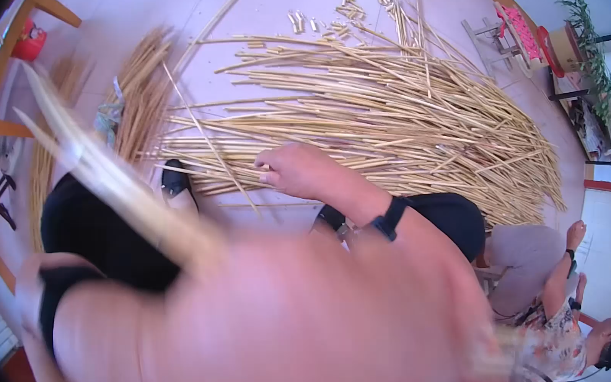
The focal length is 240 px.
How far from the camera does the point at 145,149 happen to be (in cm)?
54.1

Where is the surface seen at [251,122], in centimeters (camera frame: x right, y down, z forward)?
(-14.3, -17.9, 58.9)

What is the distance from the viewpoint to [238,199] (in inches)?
23.70

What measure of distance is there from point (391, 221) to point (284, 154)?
16.3cm

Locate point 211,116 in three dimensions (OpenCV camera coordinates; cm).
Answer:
(-25.2, -19.7, 57.0)

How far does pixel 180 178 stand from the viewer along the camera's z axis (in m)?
0.561

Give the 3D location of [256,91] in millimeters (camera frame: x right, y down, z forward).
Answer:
(-135, -268, 587)

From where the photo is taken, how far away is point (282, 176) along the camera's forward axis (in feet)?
1.025

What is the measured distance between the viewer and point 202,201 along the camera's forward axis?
1.977 ft

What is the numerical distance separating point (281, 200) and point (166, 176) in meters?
0.325

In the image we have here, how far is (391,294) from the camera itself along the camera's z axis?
353mm

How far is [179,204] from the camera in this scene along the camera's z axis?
1.839ft

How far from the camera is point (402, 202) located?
0.915 ft

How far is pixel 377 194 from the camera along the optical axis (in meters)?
0.283
